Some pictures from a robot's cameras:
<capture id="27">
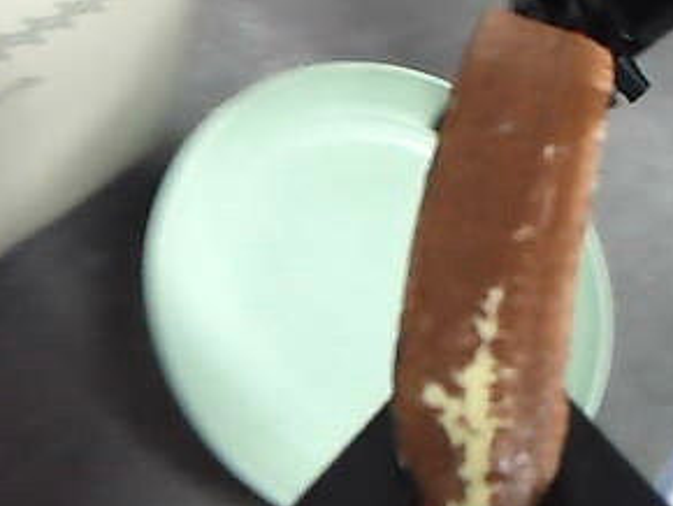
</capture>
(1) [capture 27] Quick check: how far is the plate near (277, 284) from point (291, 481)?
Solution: roughly 9.6 centimetres
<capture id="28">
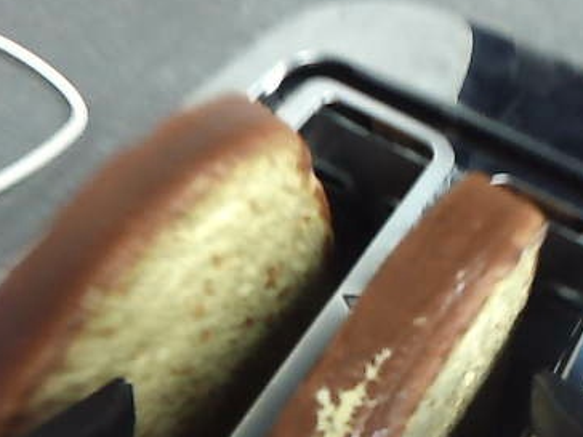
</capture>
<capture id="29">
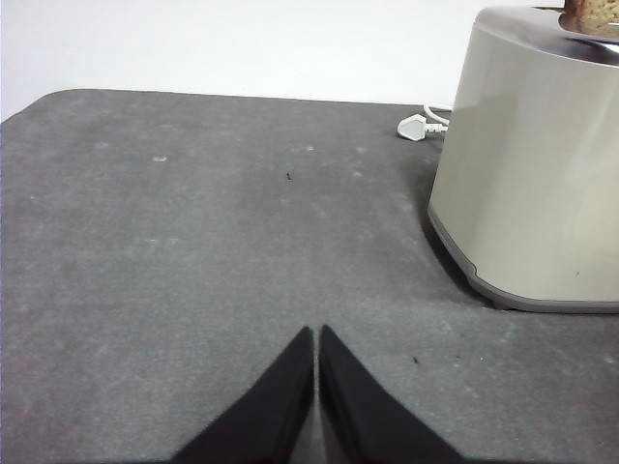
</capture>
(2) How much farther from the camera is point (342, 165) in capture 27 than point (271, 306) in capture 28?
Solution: 32.7 centimetres
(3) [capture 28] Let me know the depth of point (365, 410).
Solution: roughly 11.3 centimetres
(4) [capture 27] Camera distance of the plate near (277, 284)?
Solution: roughly 47.9 centimetres
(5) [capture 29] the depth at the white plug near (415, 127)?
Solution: roughly 59.6 centimetres
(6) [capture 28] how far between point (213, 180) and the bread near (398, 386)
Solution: roughly 5.4 centimetres
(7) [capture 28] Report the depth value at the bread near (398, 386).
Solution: roughly 11.5 centimetres
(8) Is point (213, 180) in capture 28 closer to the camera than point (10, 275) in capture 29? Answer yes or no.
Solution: yes
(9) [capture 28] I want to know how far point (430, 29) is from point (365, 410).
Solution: roughly 14.4 centimetres
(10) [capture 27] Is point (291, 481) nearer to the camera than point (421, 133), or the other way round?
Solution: point (291, 481)
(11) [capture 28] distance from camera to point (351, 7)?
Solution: roughly 22.9 centimetres
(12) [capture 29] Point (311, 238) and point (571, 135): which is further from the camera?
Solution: point (311, 238)
